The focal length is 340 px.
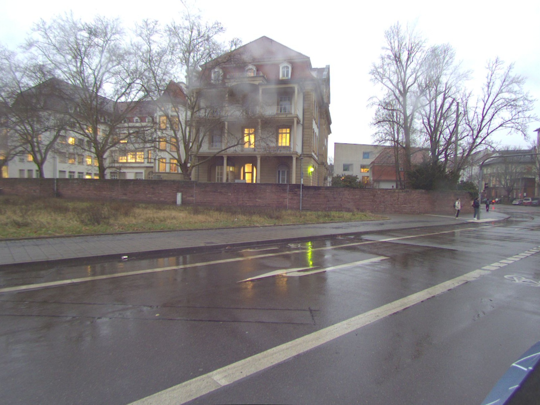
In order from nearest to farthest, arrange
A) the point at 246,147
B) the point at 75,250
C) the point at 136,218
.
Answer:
1. the point at 75,250
2. the point at 136,218
3. the point at 246,147

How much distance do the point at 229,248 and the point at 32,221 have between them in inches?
263

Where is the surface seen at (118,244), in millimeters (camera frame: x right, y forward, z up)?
(-4154, 9009, -1106)

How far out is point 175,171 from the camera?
69.1 m

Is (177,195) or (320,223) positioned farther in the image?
(177,195)

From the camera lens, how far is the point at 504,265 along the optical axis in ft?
26.9

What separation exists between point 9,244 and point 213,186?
78.8ft

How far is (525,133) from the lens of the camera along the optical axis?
1296 inches

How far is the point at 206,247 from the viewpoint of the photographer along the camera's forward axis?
383 inches

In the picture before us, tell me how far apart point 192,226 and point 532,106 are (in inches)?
1289

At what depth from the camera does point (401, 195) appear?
32070 mm

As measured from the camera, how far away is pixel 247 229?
13.4 m

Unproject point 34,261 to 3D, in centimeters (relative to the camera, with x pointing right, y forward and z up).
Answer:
(-499, 687, -121)

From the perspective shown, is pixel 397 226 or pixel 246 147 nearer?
pixel 397 226

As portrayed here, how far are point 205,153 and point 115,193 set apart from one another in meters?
12.4

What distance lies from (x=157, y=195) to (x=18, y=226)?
23808 millimetres

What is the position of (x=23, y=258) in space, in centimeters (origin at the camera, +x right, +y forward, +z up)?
(-530, 698, -115)

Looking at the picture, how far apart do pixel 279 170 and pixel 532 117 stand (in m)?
26.2

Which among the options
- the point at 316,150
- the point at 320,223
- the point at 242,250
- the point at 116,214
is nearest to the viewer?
the point at 242,250

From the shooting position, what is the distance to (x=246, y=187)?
103ft

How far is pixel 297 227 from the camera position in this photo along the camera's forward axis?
49.4 feet

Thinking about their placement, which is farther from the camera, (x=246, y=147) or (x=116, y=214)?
(x=246, y=147)

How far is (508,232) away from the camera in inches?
674
